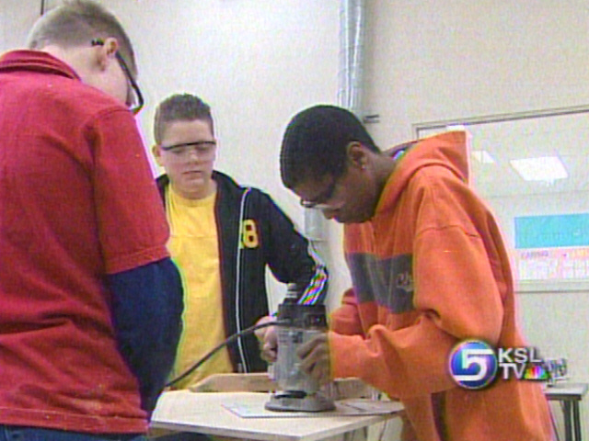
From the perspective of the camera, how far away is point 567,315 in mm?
2576

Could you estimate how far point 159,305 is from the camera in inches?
26.5

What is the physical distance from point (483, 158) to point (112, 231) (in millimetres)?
2173

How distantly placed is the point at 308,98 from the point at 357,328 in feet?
5.17

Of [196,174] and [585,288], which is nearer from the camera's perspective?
[196,174]

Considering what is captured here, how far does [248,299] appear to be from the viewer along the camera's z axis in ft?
4.94

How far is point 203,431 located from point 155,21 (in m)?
1.81

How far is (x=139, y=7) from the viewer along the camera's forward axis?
2.25 meters

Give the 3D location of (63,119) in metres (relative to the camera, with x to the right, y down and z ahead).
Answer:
(-0.21, -0.09, 0.67)

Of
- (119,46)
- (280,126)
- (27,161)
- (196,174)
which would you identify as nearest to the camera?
(27,161)

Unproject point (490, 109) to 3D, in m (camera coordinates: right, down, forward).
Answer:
(0.74, -0.42, 2.74)

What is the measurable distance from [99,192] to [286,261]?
93 cm

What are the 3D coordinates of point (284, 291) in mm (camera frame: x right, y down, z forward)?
(-19, 140, 1422)

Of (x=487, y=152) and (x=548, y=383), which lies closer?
(x=548, y=383)

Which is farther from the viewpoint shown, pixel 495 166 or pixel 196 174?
pixel 495 166

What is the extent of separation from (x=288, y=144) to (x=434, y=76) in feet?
6.06

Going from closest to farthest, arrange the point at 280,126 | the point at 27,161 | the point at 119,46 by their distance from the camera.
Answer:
the point at 27,161
the point at 119,46
the point at 280,126

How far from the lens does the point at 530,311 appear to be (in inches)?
95.0

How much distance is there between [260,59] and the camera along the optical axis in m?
2.61

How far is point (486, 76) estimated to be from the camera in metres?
2.75

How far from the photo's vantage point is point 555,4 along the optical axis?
268cm

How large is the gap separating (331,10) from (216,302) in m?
1.56

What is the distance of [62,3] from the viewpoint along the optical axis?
2.96 feet
